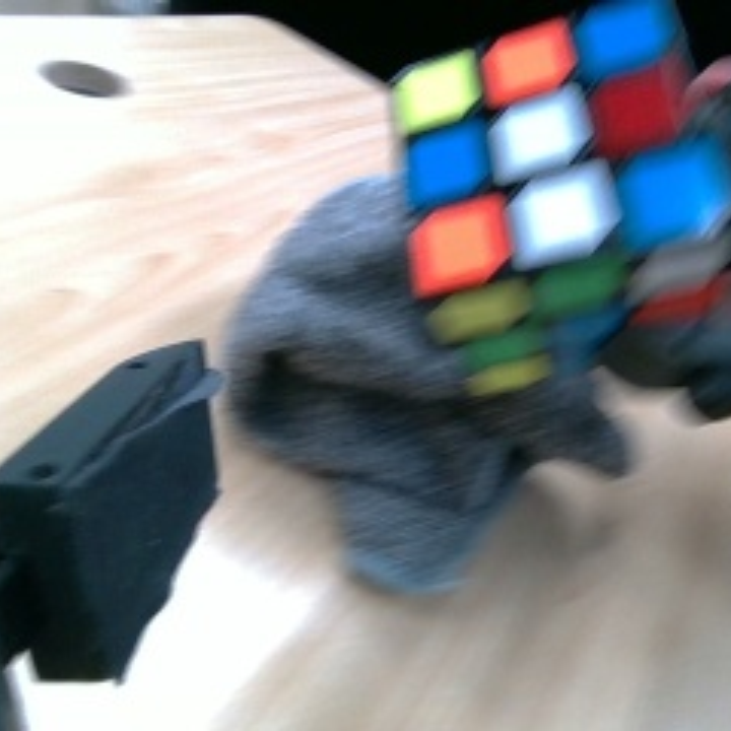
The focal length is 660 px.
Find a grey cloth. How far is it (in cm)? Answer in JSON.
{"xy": [348, 397], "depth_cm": 23.0}
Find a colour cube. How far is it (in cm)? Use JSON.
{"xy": [577, 199], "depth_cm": 14.2}
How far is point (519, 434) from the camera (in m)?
0.23
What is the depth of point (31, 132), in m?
0.34
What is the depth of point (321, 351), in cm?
21.0
